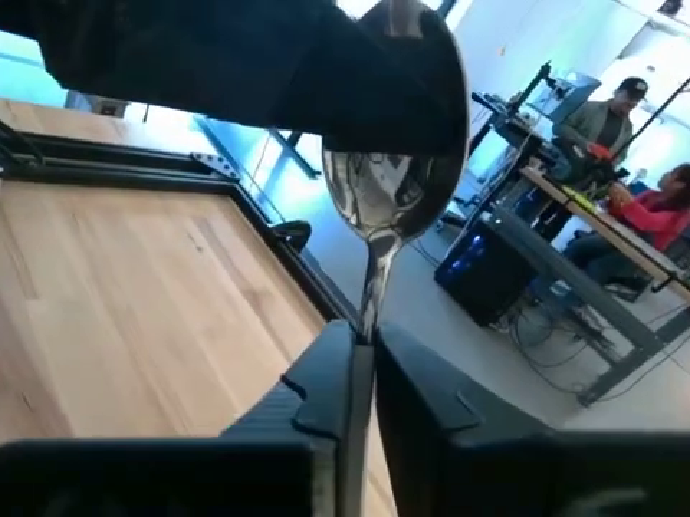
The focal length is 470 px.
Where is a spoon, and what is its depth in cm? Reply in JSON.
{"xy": [391, 188], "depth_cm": 11.5}
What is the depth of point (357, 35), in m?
0.100
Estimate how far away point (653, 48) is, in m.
4.072
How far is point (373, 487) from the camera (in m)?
0.435
